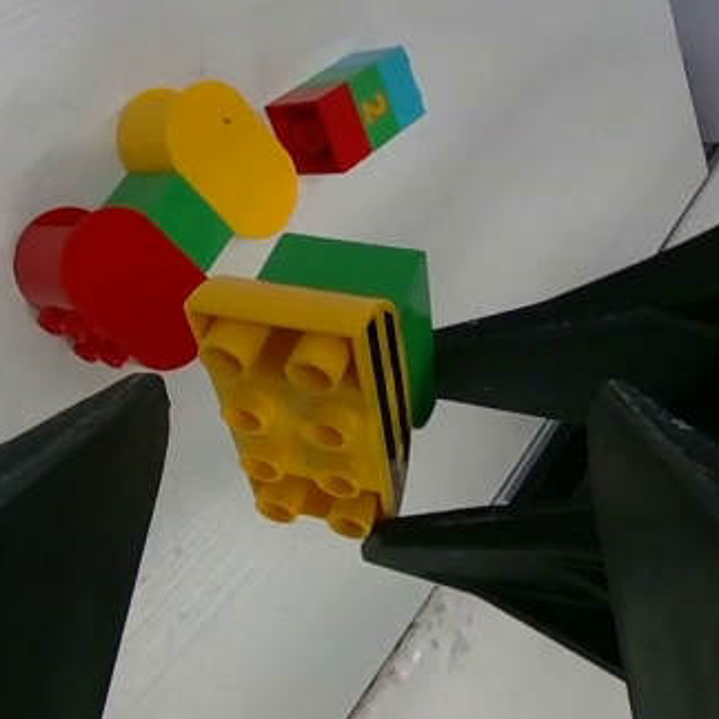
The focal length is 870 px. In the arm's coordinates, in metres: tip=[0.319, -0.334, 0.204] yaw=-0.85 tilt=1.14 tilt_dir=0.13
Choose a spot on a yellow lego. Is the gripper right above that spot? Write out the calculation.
Yellow lego: pixel (307, 367)
Where the gripper would land: (371, 396)
Offset right in the image ≈ -0.011 m
Offset up in the image ≈ 0.006 m
Image right, in the arm's axes = (cos(yaw), sin(yaw)) = (cos(-0.85), sin(-0.85)) = (0.660, -0.751)
Image up, in the arm's axes = (-sin(yaw), cos(yaw)) = (0.751, 0.660)
Move = offset right × image right + offset up × image up = -0.011 × (0.660, -0.751) + 0.006 × (0.751, 0.660) = (-0.003, 0.012) m
New position = tip + move = (0.319, -0.334) + (-0.003, 0.012) = (0.316, -0.322) m
Distance to move = √((-0.003)² + 0.012²) = 0.012 m
Lined up (within 0.02 m)? 0.012 < 0.02, so yes
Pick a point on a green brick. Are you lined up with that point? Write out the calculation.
Green brick: pixel (163, 196)
Where the gripper would land: (371, 396)
Offset right in the image ≈ 0.057 m (as if seen from straight overhead; perspective puts the point's pixel left of the landing spot)
Offset up in the image ≈ 0.047 m
Image right, in the arm's axes = (cos(yaw), sin(yaw)) = (cos(-0.85), sin(-0.85)) = (0.660, -0.751)
Image up, in the arm's axes = (-sin(yaw), cos(yaw)) = (0.751, 0.660)
Move = offset right × image right + offset up × image up = 0.057 × (0.660, -0.751) + 0.047 × (0.751, 0.660) = (0.073, -0.012) m
New position = tip + move = (0.319, -0.334) + (0.073, -0.012) = (0.392, -0.346) m
Distance to move = √(0.073² + (-0.012)²) = 0.074 m
Lined up (within 0.02 m)? 0.074 ≥ 0.02, so no
